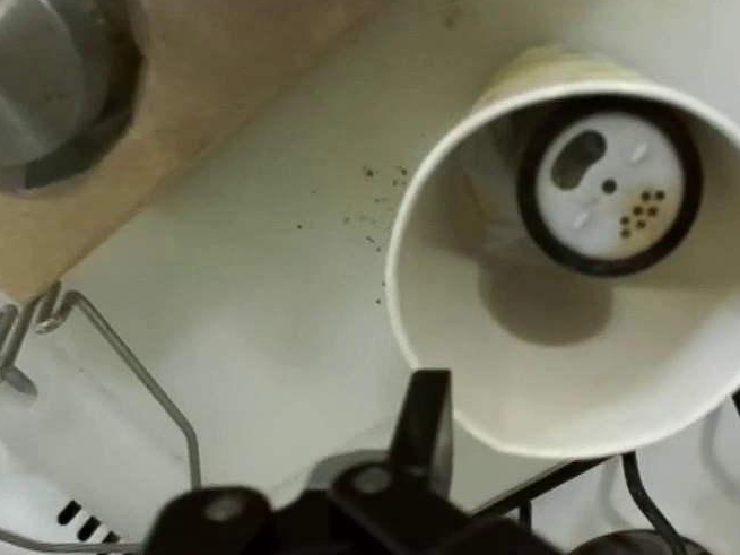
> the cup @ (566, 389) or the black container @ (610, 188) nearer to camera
the black container
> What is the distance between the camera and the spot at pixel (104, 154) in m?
0.21 metres
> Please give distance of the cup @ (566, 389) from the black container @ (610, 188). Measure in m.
0.07 metres
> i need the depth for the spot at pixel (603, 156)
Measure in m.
0.16 metres
